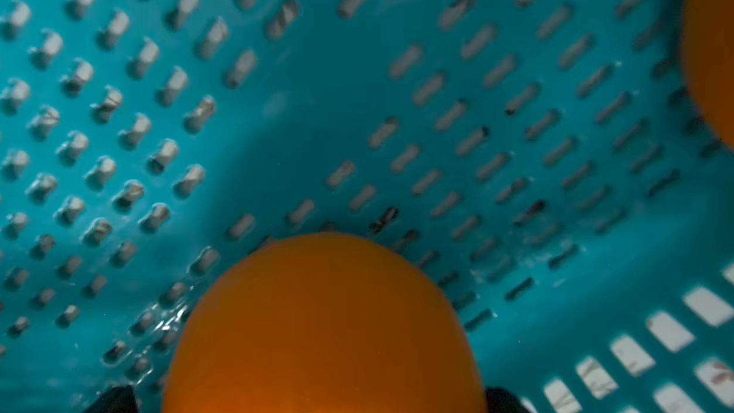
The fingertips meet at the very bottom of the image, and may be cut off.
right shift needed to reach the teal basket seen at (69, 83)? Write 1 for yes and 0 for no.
0
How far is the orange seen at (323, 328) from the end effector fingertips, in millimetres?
Roughly 31 millimetres.
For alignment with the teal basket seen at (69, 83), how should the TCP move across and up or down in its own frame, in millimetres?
61 millimetres to the left, 65 millimetres up.
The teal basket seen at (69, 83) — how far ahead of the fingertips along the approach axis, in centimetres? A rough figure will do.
Roughly 4 centimetres.
